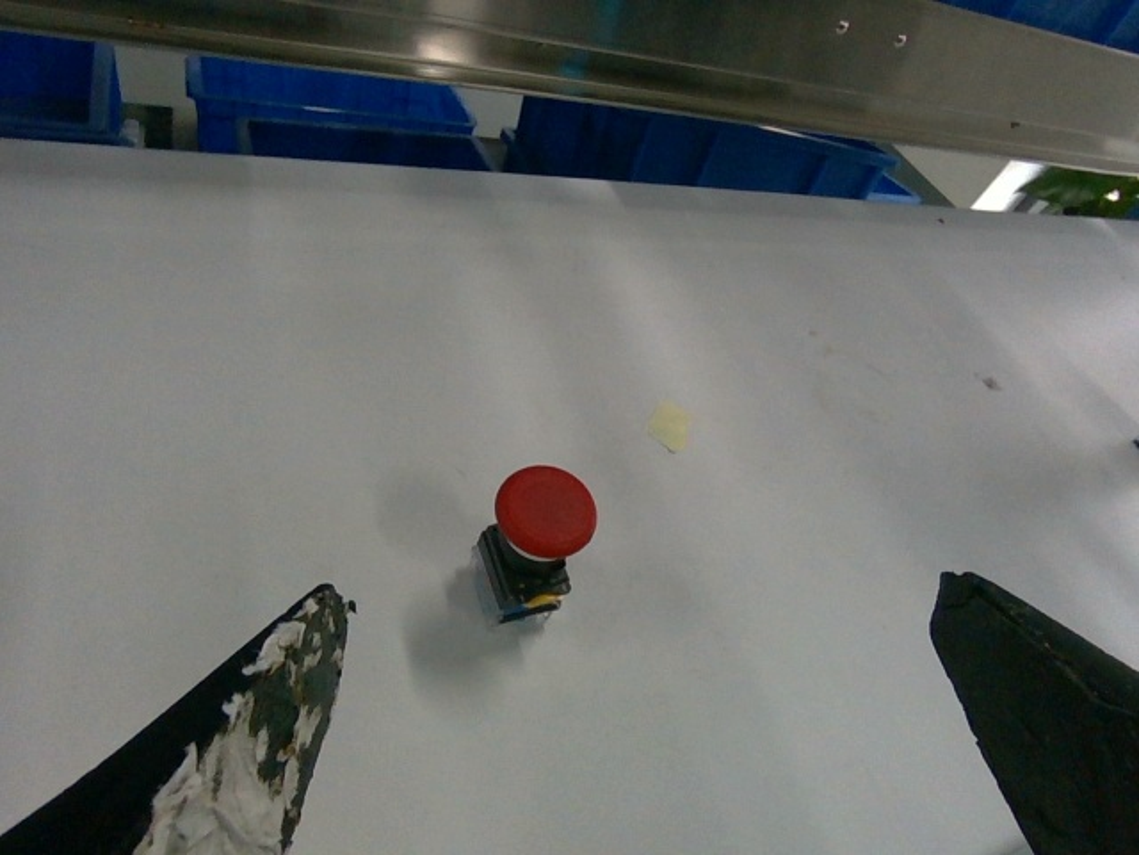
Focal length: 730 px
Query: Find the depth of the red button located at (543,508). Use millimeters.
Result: The camera sees the red button located at (543,508) at a depth of 263 mm.
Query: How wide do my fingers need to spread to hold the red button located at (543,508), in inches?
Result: The breadth of the red button located at (543,508) is about 1.5 in.
